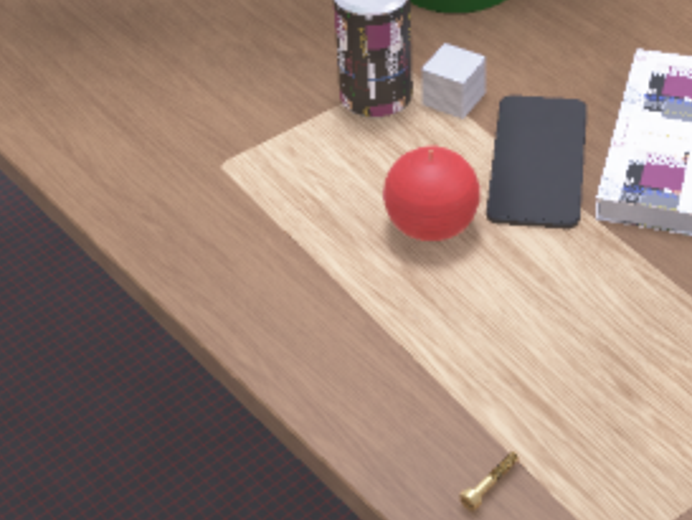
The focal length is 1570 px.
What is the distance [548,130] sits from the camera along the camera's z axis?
4.471 feet

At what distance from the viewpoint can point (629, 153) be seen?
4.309ft

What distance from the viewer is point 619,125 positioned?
1.339 metres

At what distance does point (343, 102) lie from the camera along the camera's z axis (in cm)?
140.4

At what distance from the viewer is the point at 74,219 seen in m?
1.326

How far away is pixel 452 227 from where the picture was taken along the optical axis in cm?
125.0

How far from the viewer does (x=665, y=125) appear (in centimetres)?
133.6
